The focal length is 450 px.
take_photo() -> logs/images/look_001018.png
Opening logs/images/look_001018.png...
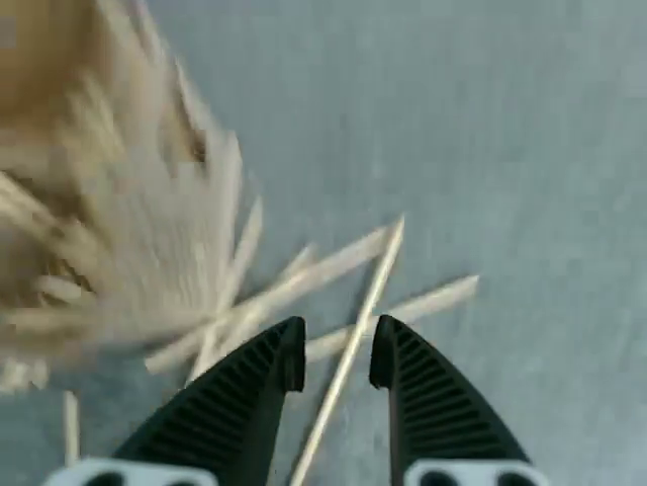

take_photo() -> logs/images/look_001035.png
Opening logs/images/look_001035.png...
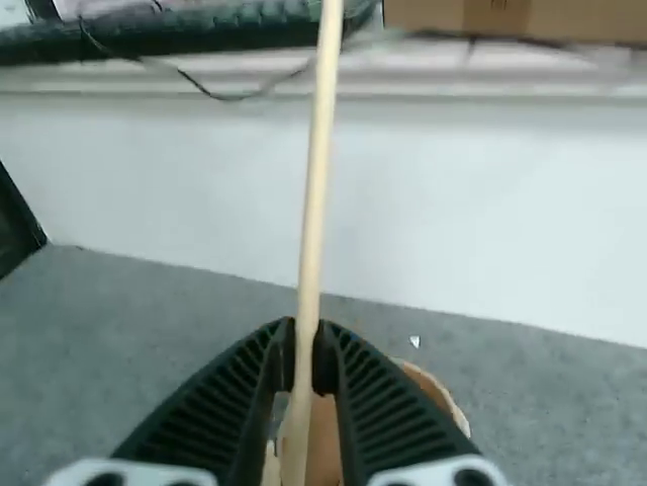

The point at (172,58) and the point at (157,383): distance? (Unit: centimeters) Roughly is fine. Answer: Roughly 30 cm
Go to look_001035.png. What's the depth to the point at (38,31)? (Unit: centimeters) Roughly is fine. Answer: Roughly 45 cm
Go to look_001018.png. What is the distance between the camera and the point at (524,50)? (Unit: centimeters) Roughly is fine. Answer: Roughly 33 cm
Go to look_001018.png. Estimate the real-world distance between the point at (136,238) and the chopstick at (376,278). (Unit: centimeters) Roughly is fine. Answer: Roughly 17 cm
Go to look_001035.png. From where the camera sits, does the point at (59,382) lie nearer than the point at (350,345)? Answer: Nope
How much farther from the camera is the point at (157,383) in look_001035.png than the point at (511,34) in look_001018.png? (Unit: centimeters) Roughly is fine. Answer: 10 cm
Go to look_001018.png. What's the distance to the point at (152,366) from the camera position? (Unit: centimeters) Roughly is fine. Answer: Roughly 30 cm
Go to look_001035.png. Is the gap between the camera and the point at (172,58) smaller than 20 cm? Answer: Nope
